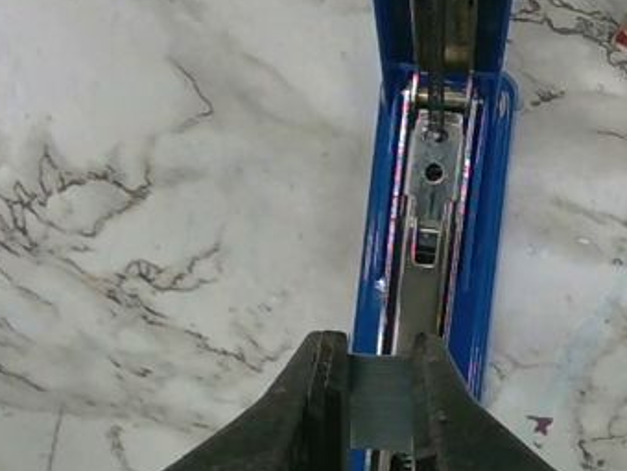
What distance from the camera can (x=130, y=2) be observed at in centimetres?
20.7

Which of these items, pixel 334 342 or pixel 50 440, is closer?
pixel 334 342

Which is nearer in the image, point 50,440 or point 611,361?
point 611,361

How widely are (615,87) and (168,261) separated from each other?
4.83 inches

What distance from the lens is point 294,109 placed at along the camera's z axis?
20.2 cm

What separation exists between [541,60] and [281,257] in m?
0.082

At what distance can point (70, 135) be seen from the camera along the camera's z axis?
0.218 m

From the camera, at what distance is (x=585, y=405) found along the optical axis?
0.200 m

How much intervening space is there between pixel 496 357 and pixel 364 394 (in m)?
0.072

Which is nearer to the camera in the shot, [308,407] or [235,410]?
[308,407]

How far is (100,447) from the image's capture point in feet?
0.779

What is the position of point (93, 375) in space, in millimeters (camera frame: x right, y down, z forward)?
(-61, 40, 233)

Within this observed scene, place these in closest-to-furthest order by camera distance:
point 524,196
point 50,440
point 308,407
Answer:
point 308,407 → point 524,196 → point 50,440

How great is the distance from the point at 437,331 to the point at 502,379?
0.040 m

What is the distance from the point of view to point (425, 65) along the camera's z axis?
14.9 cm

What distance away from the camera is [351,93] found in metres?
0.198

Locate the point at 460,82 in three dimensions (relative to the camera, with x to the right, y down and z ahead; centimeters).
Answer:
(2.9, -2.9, 15.2)

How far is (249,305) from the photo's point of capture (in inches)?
8.53

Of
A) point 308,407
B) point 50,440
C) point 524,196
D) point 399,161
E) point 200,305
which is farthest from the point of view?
point 50,440

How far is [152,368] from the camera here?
228mm

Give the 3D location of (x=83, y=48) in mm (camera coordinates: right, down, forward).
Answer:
(-57, -47, 212)

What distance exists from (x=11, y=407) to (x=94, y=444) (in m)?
0.027

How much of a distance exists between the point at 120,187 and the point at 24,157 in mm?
28
